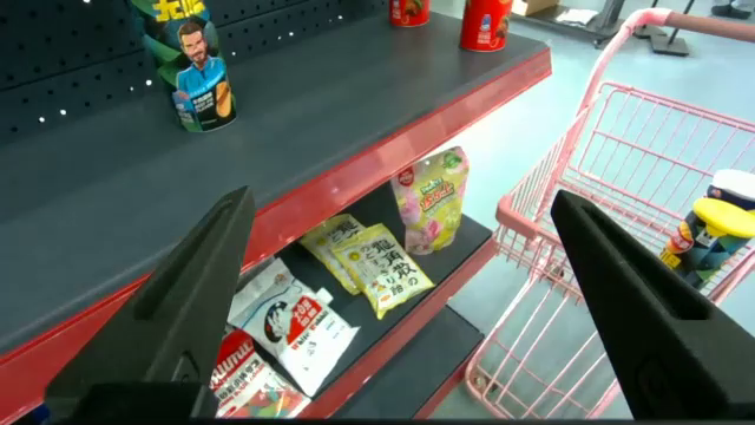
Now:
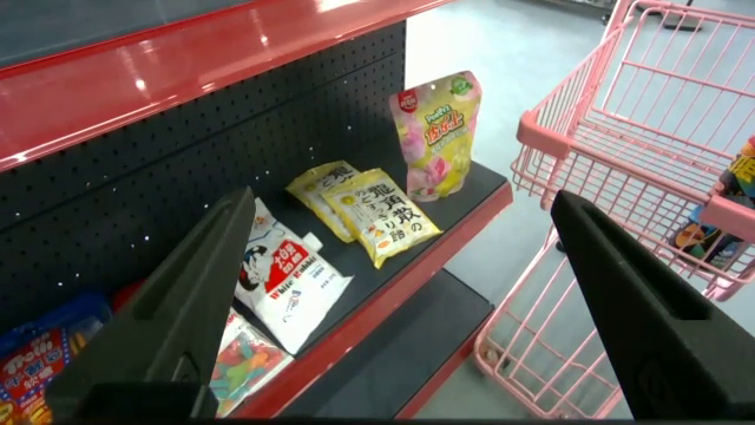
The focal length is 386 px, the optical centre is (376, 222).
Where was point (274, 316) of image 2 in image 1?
[294, 365]
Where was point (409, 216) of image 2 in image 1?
[407, 271]
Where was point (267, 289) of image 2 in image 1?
[288, 341]
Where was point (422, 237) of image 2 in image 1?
[418, 291]
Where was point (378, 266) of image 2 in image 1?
[380, 317]
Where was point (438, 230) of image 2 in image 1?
[431, 284]
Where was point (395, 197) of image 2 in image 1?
[395, 253]
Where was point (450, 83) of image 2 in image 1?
[442, 158]
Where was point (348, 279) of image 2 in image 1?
[355, 329]
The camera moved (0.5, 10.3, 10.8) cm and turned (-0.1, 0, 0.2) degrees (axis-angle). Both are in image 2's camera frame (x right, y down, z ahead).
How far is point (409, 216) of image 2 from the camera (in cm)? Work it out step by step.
Match in image 1: (407, 271)
Lens distortion: small
With the camera's turn undone = (407, 271) rotated by (0.1, 0, -0.2) degrees = (407, 270)
Shift in y = 270 - 216 = 54 px
Pixels from centre = 270 - 222 = 48 px
Depth = (focal length * move down - pixels from centre * move ahead) / shift = (386 * 10.3 - 48 * 10.8) / 54 = (3975.8 - 518.4) / 54 = 3457.4 / 54 = 64.0 cm
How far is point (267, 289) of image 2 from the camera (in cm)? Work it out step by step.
Match in image 1: (288, 341)
Lens distortion: small
With the camera's turn undone = (288, 341) rotated by (0.1, 0, -0.2) degrees = (288, 341)
Shift in y = 341 - 289 = 52 px
Pixels from centre = 341 - 222 = 119 px
Depth = (focal length * move down - pixels from centre * move ahead) / shift = (386 * 10.3 - 119 * 10.8) / 52 = (3975.8 - 1285.2) / 52 = 2690.6 / 52 = 51.7 cm
